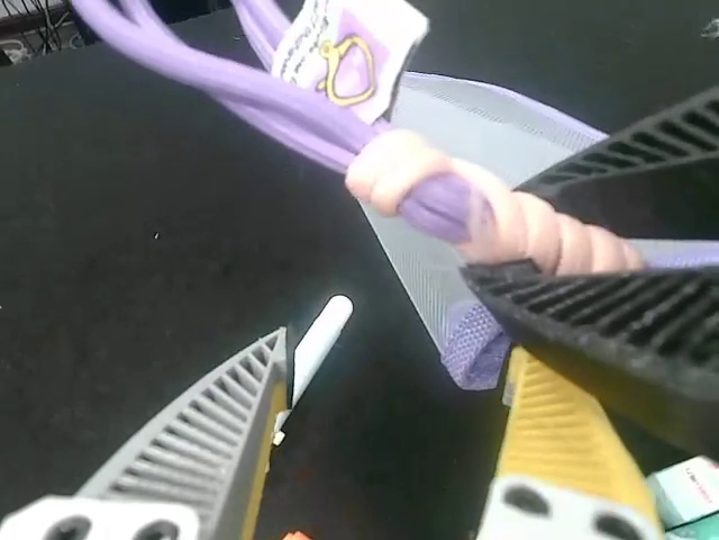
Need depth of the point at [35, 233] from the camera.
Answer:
28.8 cm
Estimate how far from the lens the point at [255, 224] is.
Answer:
27.9 cm
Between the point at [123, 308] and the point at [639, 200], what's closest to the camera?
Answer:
The point at [639, 200]
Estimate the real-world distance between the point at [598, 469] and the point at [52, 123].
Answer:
38.8 cm
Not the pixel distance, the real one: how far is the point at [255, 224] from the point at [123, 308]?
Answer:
7.9 cm
